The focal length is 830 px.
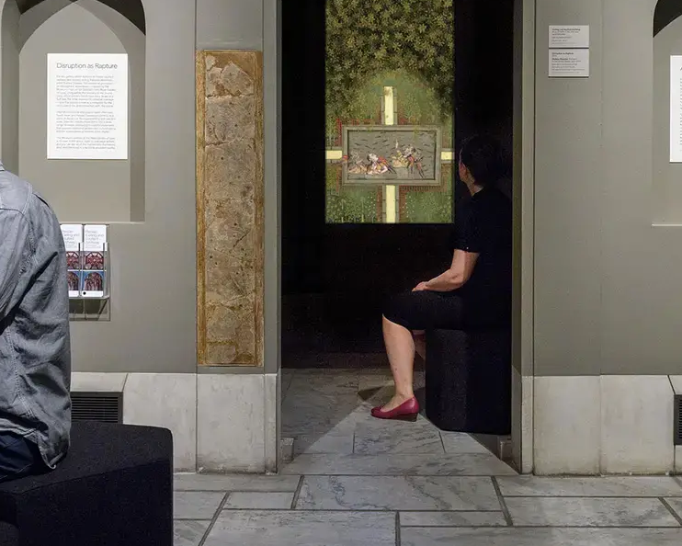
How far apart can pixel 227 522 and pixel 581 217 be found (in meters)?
2.22

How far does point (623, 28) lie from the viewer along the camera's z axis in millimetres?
4092

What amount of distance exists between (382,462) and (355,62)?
165 inches

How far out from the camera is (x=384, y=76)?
24.5 feet

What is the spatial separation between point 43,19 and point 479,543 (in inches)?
137

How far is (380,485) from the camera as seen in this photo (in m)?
4.13

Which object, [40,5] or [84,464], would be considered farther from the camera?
[40,5]

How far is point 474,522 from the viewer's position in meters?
3.67

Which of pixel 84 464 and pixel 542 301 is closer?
pixel 84 464

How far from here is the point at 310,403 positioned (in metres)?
5.74

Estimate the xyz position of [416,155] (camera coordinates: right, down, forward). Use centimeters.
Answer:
(69, -107, 749)

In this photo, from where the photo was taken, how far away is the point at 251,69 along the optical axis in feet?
13.8

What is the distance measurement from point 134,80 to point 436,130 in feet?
11.6

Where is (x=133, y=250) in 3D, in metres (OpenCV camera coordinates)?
(-1.07, -0.12, 4.37)

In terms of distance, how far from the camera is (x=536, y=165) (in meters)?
4.17

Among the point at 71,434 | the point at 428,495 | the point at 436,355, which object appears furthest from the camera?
the point at 436,355

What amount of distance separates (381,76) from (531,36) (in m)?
3.45

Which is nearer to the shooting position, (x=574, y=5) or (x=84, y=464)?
(x=84, y=464)

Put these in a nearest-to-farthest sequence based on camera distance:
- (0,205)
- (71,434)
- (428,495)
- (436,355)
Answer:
(0,205) → (71,434) → (428,495) → (436,355)

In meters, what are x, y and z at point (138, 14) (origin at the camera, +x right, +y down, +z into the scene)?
(-1.10, -1.41, 4.49)

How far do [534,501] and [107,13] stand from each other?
334 centimetres

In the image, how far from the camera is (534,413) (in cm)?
427

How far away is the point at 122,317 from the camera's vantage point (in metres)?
4.40
